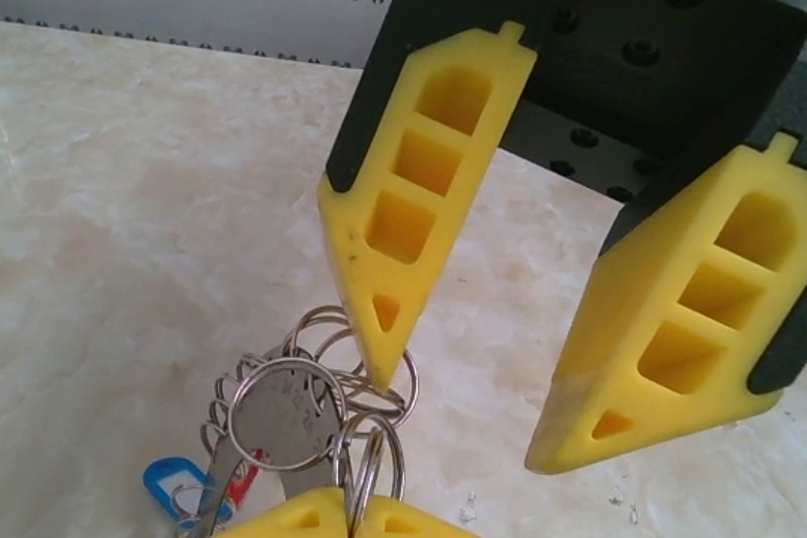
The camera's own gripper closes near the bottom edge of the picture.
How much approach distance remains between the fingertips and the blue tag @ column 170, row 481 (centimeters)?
Close to 12.1 centimeters.

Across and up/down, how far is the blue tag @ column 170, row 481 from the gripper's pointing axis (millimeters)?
Move 76 millimeters to the left and 102 millimeters down.

